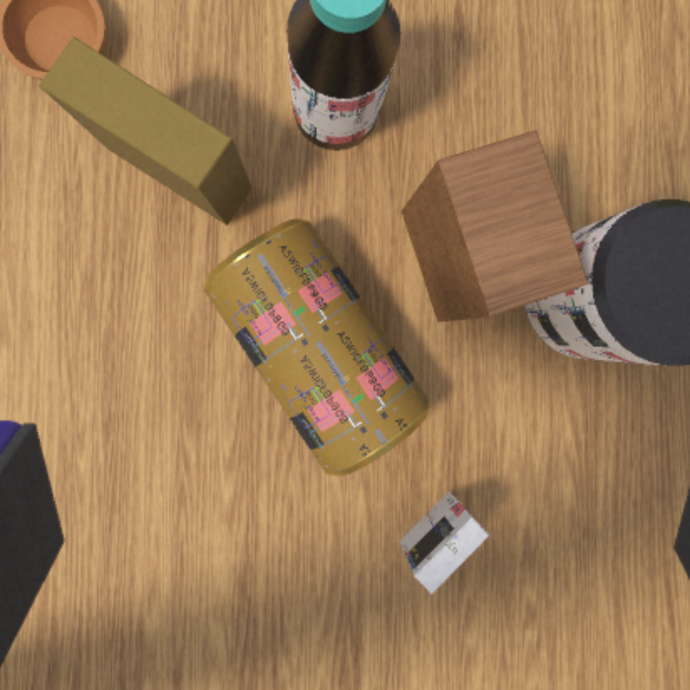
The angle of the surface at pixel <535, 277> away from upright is 90 degrees.
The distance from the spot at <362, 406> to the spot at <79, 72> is 195 mm.
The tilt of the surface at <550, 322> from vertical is 0 degrees.
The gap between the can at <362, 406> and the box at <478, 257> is 32 mm.
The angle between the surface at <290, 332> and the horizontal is 13 degrees.
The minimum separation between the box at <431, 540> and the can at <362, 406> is 50 mm.
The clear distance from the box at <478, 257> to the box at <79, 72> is 87 mm.
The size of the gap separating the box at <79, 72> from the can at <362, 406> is 24 mm.
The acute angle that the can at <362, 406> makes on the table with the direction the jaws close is 56 degrees.
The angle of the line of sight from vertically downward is 3 degrees.
